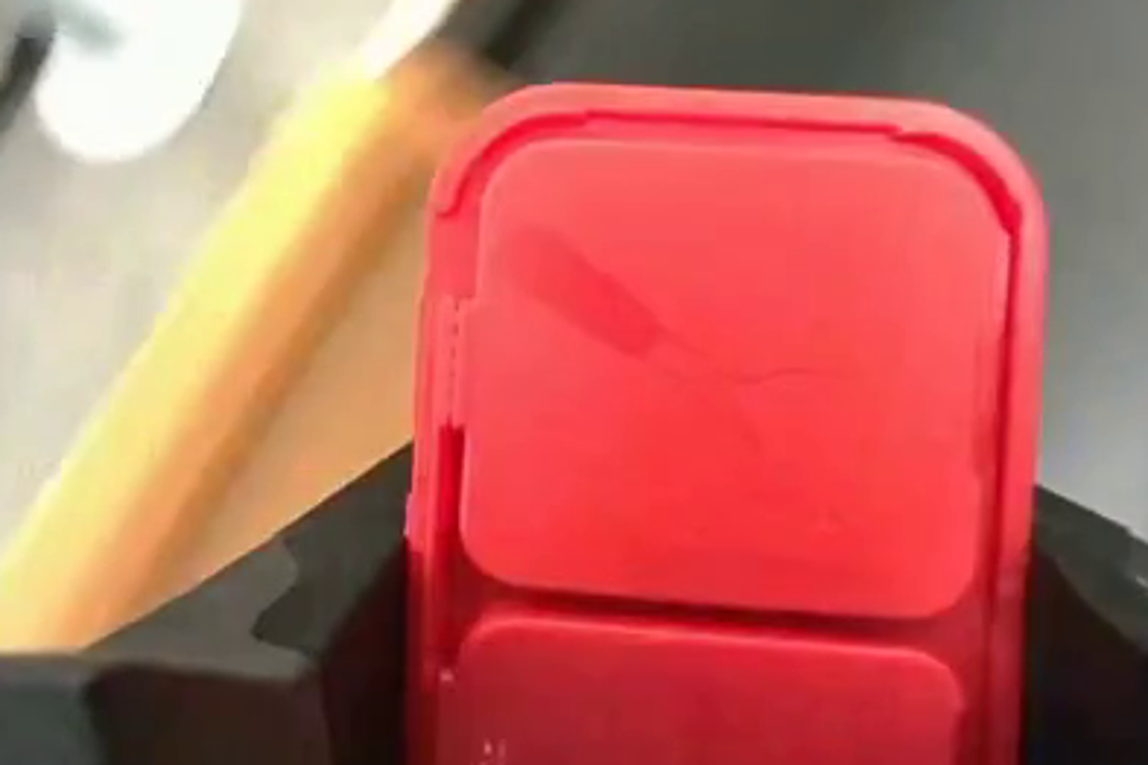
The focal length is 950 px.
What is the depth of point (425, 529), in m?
0.074
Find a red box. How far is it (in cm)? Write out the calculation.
Position in the image: (734, 310)
Edge pixels: (419, 442), (1031, 471)
Size in pixels = sqrt((1031 - 419)**2 + (471 - 442)**2) = 613 px
True size ~ 4.6 cm
Distance from the camera = focal length * true size / size in pixels = 950 * 4.6 / 613 = 7.1 cm
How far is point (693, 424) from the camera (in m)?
0.071
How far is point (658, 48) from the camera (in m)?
0.295
